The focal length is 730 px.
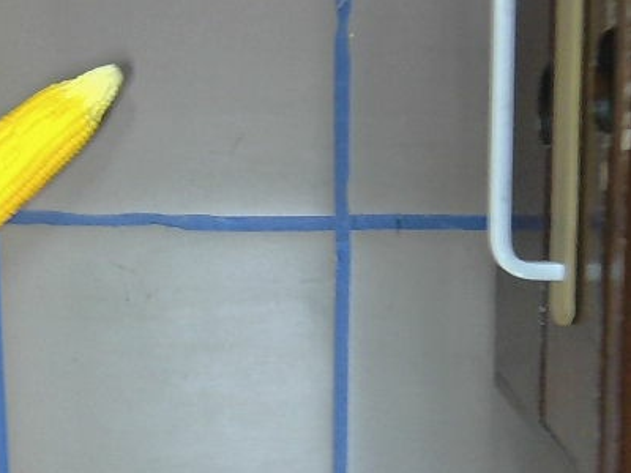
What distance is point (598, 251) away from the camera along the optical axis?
0.287 metres

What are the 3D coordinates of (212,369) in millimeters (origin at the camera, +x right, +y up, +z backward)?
(-72, -92, -500)

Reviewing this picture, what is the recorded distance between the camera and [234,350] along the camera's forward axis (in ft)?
1.637

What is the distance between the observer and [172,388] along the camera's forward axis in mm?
502

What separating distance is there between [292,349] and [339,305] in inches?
1.76

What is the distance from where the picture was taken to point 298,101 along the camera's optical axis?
0.486 meters

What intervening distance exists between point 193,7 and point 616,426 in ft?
1.175

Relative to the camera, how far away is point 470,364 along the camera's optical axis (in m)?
0.496

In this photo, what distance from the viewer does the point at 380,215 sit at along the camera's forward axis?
1.609 feet

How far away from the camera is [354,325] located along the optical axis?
496mm

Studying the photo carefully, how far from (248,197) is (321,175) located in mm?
51

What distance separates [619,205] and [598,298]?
0.037 metres

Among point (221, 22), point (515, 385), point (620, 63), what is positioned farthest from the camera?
point (221, 22)

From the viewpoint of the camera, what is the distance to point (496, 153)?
1.081ft

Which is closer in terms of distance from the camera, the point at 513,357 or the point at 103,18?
the point at 513,357

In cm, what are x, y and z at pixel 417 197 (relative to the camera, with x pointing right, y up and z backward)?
(6.7, 2.5, -48.9)

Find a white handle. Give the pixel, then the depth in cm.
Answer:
[504,87], 33.1 cm

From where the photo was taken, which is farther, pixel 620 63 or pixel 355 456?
pixel 355 456
